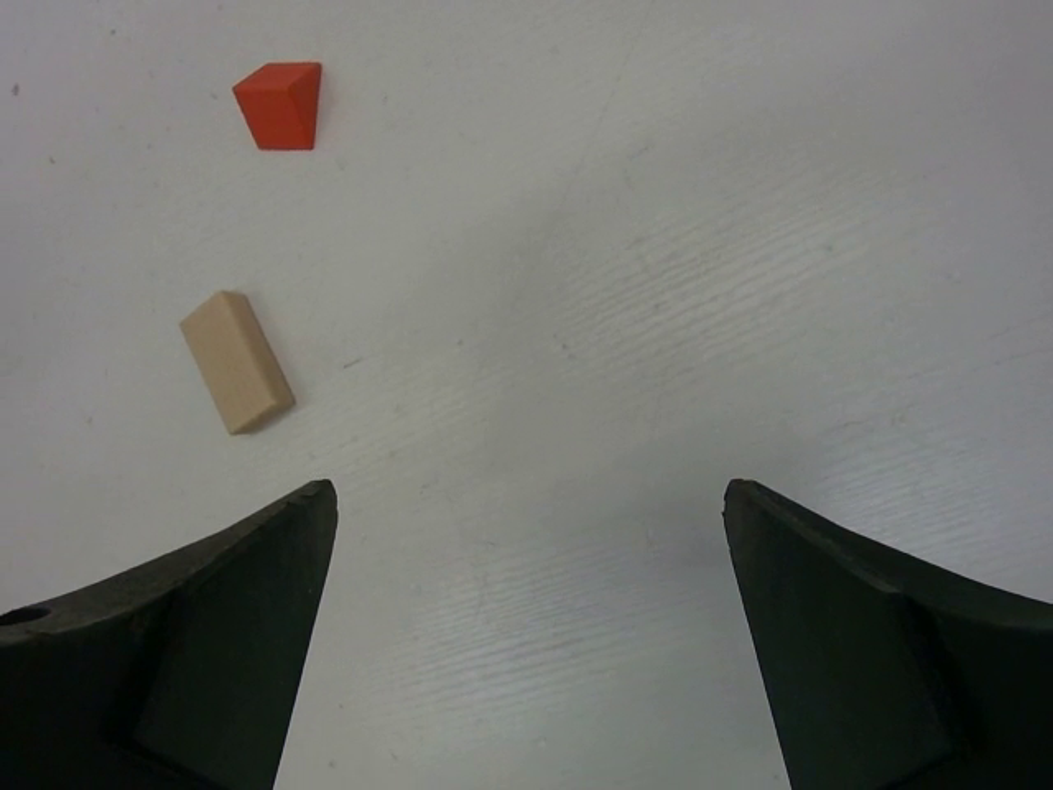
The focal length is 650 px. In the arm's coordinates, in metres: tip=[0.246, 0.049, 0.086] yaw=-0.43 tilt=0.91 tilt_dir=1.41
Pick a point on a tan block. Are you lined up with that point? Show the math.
Tan block: at (232, 353)
Where the gripper would land if lowered straight down: (622, 451)
Error right in the picture ≈ -0.169 m
Error up in the picture ≈ 0.040 m
Picture right, in the arm's axes = (cos(yaw), sin(yaw)) = (cos(-0.43), sin(-0.43)) = (0.909, -0.417)
Picture up, in the arm's axes = (-sin(yaw), cos(yaw)) = (0.417, 0.909)
Move = error right × picture right + error up × picture up = -0.169 × (0.909, -0.417) + 0.040 × (0.417, 0.909) = (-0.137, 0.107) m
Target = tip + move = (0.246, 0.049) + (-0.137, 0.107) = (0.109, 0.156) m
Distance to move = √((-0.137)² + 0.107²) = 0.174 m
Lined up (within 0.02 m)? 0.174 ≥ 0.02, so no
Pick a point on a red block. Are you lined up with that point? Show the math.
Red block: at (275, 97)
Where the gripper would land if lowered straight down: (622, 451)
Error right in the picture ≈ -0.141 m
Error up in the picture ≈ 0.144 m
Picture right, in the arm's axes = (cos(yaw), sin(yaw)) = (cos(-0.43), sin(-0.43)) = (0.909, -0.417)
Picture up, in the arm's axes = (-sin(yaw), cos(yaw)) = (0.417, 0.909)
Move = error right × picture right + error up × picture up = -0.141 × (0.909, -0.417) + 0.144 × (0.417, 0.909) = (-0.068, 0.190) m
Target = tip + move = (0.246, 0.049) + (-0.068, 0.190) = (0.178, 0.239) m
Distance to move = √((-0.068)² + 0.190²) = 0.202 m
Lined up (within 0.02 m)? 0.202 ≥ 0.02, so no
